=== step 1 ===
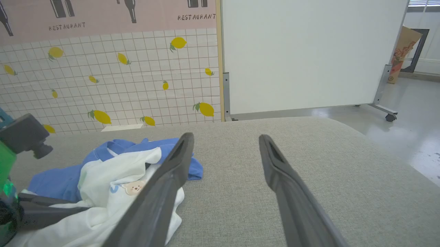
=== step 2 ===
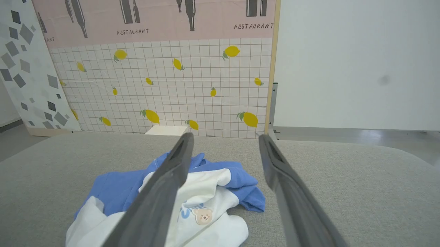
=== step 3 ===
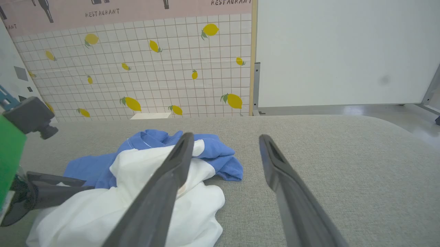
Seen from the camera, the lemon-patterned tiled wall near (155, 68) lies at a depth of 34.4 inches.
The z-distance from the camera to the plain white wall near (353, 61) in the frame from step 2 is 35.5 inches.
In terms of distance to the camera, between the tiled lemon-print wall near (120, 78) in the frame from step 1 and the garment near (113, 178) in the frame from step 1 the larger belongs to the tiled lemon-print wall.
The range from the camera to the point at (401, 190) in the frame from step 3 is 8.5 inches.
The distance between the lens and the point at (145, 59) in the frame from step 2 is 34.8 inches.
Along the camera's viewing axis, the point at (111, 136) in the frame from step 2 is 19.3 inches out.
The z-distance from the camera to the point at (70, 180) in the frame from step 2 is 12.4 inches.
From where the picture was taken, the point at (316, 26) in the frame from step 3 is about 34.9 inches away.
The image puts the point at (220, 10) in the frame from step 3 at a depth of 28.7 inches.
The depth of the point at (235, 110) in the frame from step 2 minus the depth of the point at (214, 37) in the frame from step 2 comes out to 5.4 inches.
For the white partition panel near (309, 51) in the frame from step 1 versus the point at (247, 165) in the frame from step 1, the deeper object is the white partition panel near (309, 51) in the frame from step 1.
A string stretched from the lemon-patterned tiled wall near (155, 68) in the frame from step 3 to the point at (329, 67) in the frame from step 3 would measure 39.1 inches.
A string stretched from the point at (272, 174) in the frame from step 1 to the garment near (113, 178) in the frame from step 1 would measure 8.1 inches.
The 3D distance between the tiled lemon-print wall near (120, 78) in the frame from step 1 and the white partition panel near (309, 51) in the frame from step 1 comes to 43.7 inches.
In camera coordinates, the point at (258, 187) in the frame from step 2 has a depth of 11.3 inches.
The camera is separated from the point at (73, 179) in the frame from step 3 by 9.7 inches.
